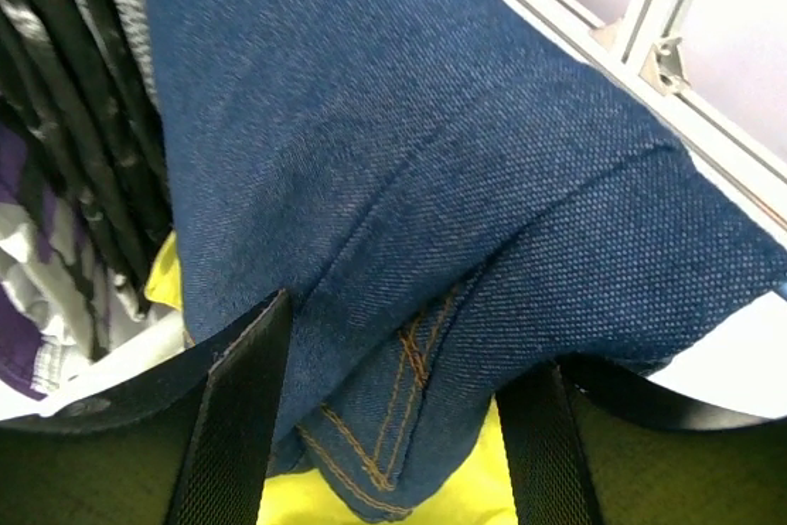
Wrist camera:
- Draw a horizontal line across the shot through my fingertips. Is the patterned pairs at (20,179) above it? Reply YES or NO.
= YES
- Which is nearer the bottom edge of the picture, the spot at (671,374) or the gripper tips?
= the spot at (671,374)
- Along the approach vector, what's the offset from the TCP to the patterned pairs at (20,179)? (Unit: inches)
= 4.1
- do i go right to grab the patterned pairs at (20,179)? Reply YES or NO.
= NO
